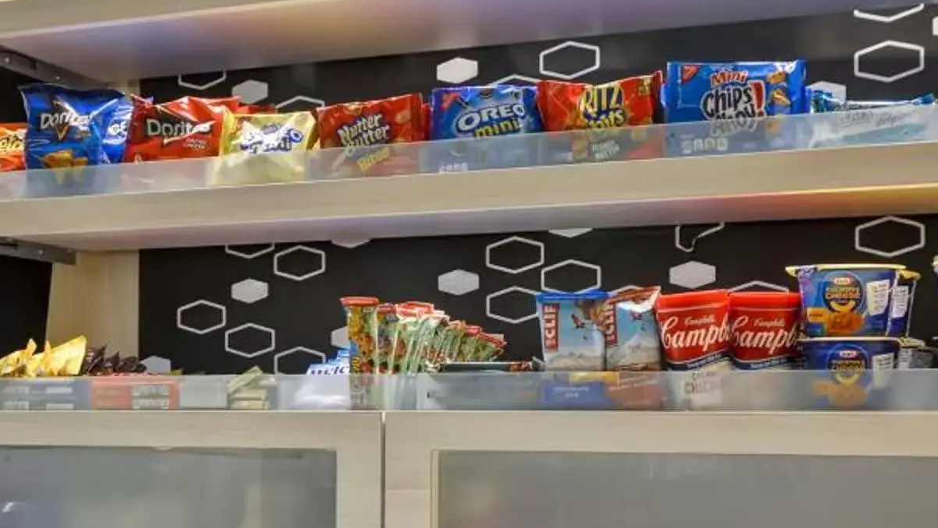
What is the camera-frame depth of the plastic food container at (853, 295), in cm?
146.8
